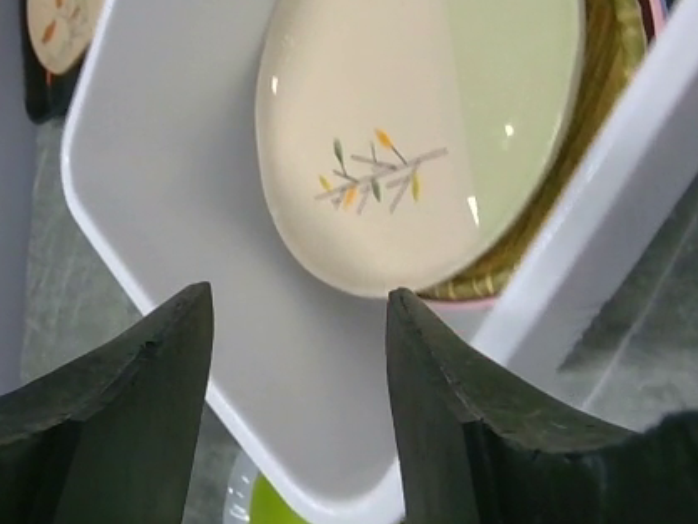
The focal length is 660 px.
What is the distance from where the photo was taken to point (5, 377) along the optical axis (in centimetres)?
81.5

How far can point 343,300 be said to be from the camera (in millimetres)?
370

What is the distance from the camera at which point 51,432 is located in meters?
0.068

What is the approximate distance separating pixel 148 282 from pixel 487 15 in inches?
7.84

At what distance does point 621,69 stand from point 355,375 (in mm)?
176

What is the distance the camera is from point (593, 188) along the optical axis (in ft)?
0.567

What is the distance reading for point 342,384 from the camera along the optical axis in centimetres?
30.9

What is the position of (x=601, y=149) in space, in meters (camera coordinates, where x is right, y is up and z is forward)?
(0.065, 0.029, 0.171)

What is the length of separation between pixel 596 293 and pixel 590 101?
8.4cm

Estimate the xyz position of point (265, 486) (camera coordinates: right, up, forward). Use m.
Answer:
(-0.054, -0.143, 0.429)

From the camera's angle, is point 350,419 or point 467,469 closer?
point 467,469

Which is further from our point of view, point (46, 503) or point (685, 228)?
point (685, 228)

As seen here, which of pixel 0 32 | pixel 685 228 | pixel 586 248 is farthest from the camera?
pixel 0 32

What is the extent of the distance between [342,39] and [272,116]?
0.221ft

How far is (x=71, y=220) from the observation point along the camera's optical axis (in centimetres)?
71.2

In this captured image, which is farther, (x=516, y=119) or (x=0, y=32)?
(x=0, y=32)

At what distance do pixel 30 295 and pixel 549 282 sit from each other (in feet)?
2.434

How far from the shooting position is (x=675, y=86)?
0.158 metres

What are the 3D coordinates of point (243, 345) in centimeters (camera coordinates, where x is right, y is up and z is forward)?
(-4.9, -3.8, 30.5)

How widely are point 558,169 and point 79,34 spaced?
0.591 metres

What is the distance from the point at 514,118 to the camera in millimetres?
267

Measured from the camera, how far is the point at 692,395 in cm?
31.3

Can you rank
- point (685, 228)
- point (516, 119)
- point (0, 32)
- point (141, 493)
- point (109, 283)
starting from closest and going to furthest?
point (141, 493) → point (516, 119) → point (685, 228) → point (109, 283) → point (0, 32)
